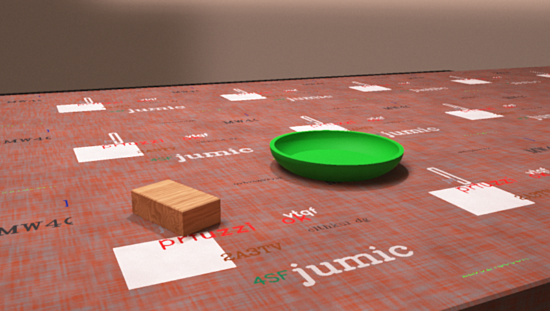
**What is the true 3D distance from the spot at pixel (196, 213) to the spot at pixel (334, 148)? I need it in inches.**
around 10.6 inches

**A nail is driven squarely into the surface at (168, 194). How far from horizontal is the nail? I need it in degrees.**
around 90 deg

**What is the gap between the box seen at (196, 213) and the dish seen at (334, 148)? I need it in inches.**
around 4.7 inches

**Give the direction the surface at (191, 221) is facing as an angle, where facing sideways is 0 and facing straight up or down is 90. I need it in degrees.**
around 0 deg

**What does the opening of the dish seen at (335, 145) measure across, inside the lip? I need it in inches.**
around 5.3 inches

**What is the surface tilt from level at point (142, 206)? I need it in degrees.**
around 90 deg

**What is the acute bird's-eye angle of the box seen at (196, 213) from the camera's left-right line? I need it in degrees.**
around 42 deg

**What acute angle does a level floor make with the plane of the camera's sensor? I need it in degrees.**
around 74 deg

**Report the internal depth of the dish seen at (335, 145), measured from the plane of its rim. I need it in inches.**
around 0.8 inches

